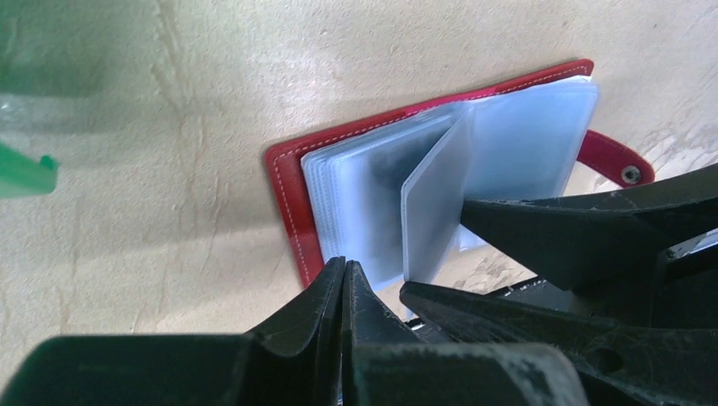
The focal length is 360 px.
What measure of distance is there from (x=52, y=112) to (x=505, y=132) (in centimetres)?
16.9

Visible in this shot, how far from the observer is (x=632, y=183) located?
0.585 ft

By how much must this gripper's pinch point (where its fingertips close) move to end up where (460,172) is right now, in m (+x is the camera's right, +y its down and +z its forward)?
(0.053, -0.040, 0.022)

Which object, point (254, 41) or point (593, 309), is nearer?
point (254, 41)

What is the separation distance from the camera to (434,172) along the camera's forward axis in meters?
0.147

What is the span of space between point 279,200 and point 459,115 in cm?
8.4

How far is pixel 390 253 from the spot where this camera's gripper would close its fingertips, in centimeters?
3.8

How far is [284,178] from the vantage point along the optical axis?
0.468 ft

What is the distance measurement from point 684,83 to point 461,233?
0.591 feet

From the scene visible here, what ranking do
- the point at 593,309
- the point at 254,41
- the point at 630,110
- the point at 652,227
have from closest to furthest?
1. the point at 254,41
2. the point at 652,227
3. the point at 593,309
4. the point at 630,110

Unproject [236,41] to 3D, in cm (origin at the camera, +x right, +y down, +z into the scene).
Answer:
(-3.8, -4.9, 10.7)

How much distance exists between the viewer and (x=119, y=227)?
126mm

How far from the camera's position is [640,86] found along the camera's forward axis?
21.2 cm

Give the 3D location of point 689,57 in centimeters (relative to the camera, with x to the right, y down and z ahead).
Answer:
(19.5, -8.9, 21.6)

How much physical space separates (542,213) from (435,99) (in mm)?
72

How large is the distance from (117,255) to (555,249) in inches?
7.43

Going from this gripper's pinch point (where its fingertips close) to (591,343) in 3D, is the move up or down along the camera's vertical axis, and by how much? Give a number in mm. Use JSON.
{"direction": "down", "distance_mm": 18}

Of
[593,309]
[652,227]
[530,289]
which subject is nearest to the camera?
[652,227]

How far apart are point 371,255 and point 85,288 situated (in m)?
0.115

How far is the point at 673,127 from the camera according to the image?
0.263 m

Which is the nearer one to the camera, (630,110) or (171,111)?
(171,111)

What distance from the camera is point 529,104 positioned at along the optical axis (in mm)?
167

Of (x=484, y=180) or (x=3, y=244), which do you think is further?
(x=484, y=180)

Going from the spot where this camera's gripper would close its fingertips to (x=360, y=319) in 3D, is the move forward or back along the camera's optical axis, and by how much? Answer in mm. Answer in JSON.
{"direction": "back", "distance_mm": 63}

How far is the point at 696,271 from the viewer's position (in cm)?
13.9

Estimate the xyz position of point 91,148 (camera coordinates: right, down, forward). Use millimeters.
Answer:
(-82, -17, 108)

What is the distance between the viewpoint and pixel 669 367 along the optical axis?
0.315ft
